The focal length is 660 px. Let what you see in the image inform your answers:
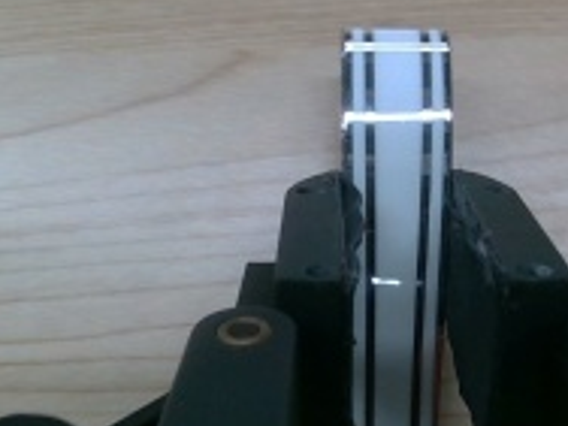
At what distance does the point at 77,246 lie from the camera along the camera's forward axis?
12.2cm

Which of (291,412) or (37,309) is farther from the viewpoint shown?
(37,309)

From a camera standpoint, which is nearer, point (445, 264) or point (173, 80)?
point (445, 264)

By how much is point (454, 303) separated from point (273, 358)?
3.2 cm

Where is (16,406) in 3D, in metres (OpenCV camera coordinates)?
(-0.045, 0.033, 0.118)

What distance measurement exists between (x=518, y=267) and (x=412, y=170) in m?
0.024

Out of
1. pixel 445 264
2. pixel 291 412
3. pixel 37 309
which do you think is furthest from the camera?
pixel 37 309

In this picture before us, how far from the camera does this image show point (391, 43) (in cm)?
9.1

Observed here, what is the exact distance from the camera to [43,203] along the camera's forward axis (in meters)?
0.124

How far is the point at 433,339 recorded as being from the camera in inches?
3.50

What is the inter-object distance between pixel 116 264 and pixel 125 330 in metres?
0.012

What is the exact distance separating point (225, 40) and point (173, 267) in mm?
45

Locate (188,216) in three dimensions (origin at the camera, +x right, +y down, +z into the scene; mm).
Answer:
(-17, 0, 122)

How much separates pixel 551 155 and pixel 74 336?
9.3 centimetres

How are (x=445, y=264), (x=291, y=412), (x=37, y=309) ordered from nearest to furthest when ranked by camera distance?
1. (x=291, y=412)
2. (x=445, y=264)
3. (x=37, y=309)

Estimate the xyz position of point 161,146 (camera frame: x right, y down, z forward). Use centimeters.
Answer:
(-2.3, -1.3, 12.5)

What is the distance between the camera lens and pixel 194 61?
128 mm

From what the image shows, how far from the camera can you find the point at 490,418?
0.076m

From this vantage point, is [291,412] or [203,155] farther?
[203,155]

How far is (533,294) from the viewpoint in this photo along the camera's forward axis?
2.75 inches

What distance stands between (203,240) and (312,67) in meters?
0.039

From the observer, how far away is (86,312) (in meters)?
0.120

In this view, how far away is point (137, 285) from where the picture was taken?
12.0cm
